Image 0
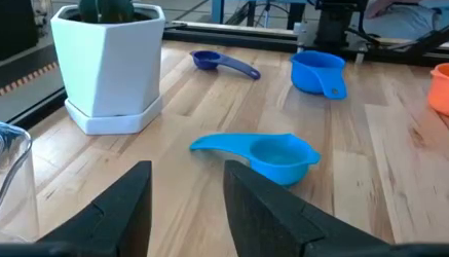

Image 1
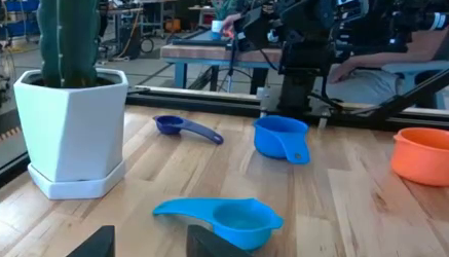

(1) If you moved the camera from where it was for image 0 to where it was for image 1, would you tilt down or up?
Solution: up
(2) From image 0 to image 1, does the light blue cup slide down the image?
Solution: yes
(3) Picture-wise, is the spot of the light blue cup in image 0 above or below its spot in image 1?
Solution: above
